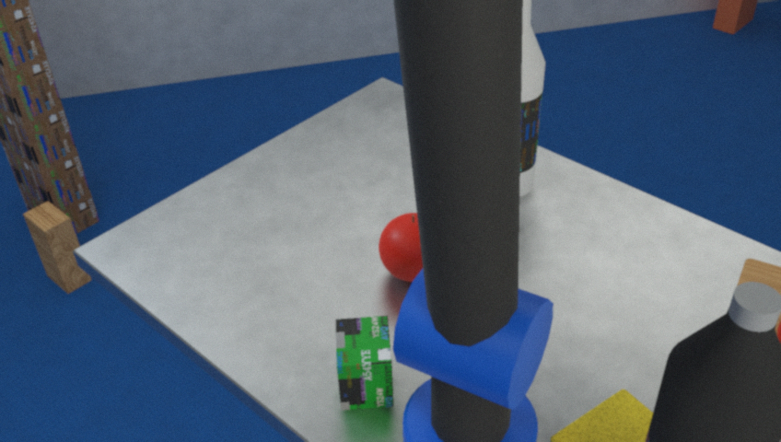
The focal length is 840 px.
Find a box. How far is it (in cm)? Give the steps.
Location: (364, 363)
Endpoints: (360, 318), (367, 407)
Size in pixels = √((367 − 360)² + (407 − 318)²) = 89 px
Real size ≈ 9.1 cm
Depth = focal length × real size ÷ size in pixels = 840 × 9.1 ÷ 89 = 85.9 cm
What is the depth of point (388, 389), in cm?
85.2
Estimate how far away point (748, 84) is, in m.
3.09
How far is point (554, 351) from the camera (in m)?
0.92
